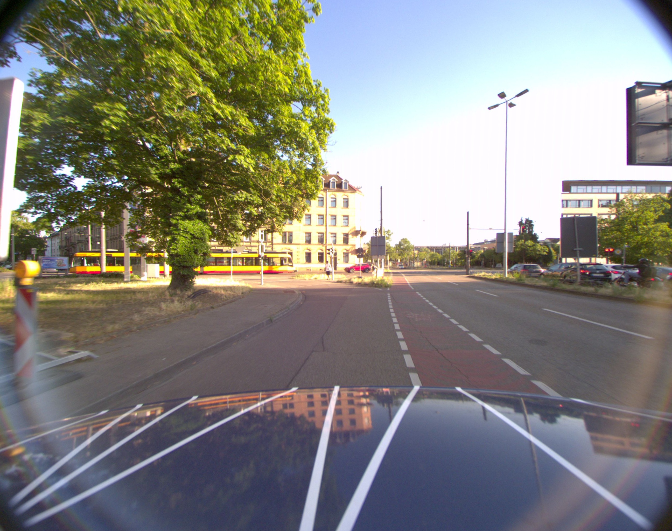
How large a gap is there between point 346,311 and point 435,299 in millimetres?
4638

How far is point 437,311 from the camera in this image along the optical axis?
8290mm

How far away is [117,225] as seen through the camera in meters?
12.2

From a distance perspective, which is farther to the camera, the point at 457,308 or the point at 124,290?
the point at 124,290

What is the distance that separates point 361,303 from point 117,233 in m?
74.5

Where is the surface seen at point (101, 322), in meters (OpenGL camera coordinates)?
(-5.58, -1.28, -5.57)

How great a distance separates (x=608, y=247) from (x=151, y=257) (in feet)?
142

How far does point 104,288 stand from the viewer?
12053mm

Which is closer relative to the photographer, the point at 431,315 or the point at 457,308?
the point at 431,315

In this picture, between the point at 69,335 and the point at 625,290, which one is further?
the point at 625,290

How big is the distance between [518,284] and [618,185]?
253 feet

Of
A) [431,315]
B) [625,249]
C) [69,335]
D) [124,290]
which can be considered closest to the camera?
[69,335]

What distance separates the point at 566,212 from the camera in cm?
5784

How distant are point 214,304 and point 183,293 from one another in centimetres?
134

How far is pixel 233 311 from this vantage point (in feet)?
26.1

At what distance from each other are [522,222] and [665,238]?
163ft

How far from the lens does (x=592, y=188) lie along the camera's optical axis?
60088mm

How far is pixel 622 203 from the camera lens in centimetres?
2665

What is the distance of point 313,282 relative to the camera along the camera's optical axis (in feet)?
70.1

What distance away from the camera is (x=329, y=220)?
144ft

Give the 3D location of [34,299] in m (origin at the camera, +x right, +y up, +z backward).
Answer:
(-11.08, -1.14, -8.64)

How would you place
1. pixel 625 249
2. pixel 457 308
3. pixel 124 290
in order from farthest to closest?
pixel 625 249 > pixel 124 290 > pixel 457 308

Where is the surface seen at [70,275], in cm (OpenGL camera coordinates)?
(-2134, -60, -1887)
